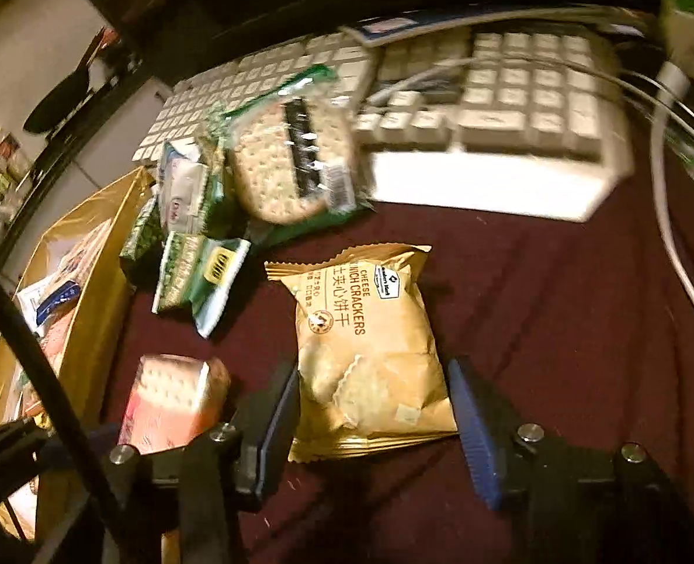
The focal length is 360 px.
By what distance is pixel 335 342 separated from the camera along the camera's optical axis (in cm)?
11.8

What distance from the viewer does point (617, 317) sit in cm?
10.3

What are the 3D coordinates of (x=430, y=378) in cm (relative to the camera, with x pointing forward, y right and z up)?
(10.9, 2.6, -3.1)

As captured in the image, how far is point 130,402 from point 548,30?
1.034ft

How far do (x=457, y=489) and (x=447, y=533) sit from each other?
0.016m

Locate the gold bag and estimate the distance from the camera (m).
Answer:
(372, 349), 0.115 m

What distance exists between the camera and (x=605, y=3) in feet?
0.455

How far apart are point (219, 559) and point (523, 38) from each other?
257mm

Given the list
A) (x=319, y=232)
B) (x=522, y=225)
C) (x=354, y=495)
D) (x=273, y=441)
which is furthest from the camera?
(x=319, y=232)

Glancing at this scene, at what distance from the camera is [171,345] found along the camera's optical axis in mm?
190

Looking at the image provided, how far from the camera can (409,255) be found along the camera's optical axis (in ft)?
0.416

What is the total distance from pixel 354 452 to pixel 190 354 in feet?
0.370

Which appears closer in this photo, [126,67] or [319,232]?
[319,232]

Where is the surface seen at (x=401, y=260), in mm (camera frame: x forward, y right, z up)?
(126, 19, 8)

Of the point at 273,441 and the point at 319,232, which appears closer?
the point at 273,441

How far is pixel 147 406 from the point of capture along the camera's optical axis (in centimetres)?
14.2

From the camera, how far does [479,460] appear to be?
0.253ft

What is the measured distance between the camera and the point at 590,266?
0.386 feet
